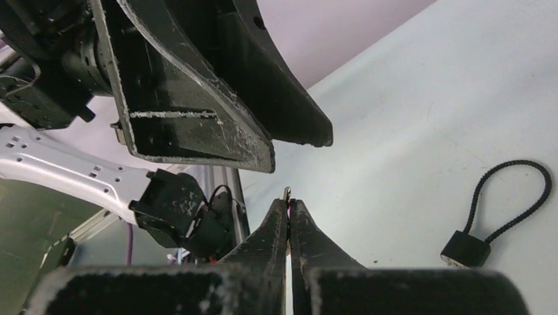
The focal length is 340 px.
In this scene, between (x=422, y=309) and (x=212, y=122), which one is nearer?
(x=422, y=309)

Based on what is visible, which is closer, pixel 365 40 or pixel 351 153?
pixel 351 153

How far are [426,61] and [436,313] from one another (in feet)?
1.878

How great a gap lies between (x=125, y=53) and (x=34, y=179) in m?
0.362

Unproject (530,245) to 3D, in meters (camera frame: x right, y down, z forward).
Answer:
(0.229, 0.080, 0.293)

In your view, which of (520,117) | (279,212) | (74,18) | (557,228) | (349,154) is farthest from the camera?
(349,154)

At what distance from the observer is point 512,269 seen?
28.9 cm

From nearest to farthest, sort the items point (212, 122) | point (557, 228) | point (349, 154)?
1. point (212, 122)
2. point (557, 228)
3. point (349, 154)

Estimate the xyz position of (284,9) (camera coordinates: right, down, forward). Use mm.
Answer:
(11, -281, 646)

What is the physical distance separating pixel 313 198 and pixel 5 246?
3.737 feet

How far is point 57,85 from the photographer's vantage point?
0.246m

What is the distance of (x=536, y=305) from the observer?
26.4cm

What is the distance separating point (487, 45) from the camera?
18.86 inches

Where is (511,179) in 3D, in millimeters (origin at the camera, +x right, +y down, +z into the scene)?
(242, 23, 340)

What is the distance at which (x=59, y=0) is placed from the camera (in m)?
0.205

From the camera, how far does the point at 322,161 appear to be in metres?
0.519

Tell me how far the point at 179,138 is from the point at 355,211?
30.5 centimetres

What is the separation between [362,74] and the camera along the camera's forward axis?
0.608 m

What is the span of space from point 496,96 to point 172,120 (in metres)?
0.414

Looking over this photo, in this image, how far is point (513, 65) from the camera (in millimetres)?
431

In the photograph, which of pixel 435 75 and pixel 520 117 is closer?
pixel 520 117

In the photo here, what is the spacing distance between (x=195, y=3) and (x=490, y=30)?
1.616ft

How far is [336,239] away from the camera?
1.366ft
